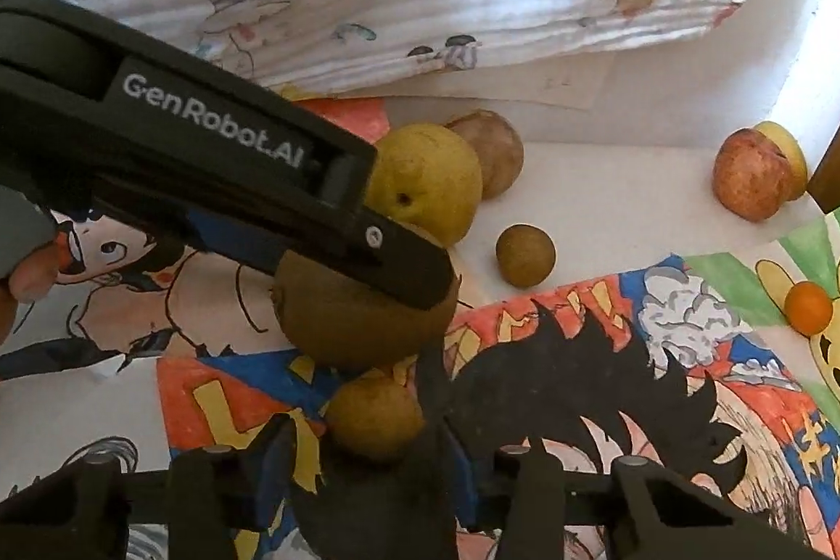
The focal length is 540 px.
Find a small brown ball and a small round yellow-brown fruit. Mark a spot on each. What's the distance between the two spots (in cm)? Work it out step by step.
Small brown ball: at (525, 254), depth: about 22.6 cm
Small round yellow-brown fruit: at (376, 418), depth: about 16.0 cm
Difference across the image: about 8.5 cm
Depth difference = 22.6 - 16.0 = 6.6 cm
Distance = sqrt(difference across the image^2 + depth difference^2) = sqrt(8.5^2 + 6.6^2) = 10.8 cm
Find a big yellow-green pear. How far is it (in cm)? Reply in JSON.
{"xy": [423, 180], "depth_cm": 20.7}
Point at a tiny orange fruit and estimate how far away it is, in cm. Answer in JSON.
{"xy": [808, 307], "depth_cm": 23.7}
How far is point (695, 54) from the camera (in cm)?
30.4
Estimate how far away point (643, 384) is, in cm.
20.6
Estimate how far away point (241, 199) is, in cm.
9.4
